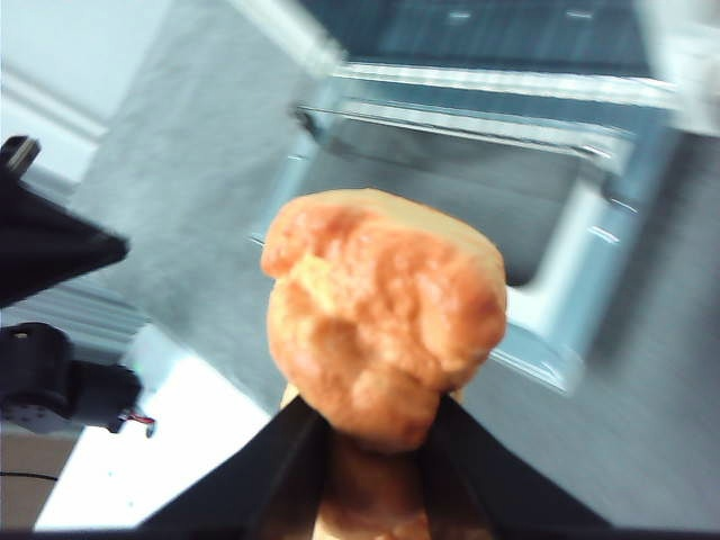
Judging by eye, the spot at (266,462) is 82 millimetres from the camera.
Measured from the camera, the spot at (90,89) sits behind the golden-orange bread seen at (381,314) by 1259 millimetres.
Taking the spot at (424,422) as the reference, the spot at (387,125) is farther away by 362 millimetres.
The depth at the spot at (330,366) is 88 millimetres.
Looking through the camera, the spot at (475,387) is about 334 millimetres away.
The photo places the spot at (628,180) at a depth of 319 millimetres.
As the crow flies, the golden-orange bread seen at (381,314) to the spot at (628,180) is 286 millimetres.
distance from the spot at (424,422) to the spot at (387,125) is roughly 394 millimetres
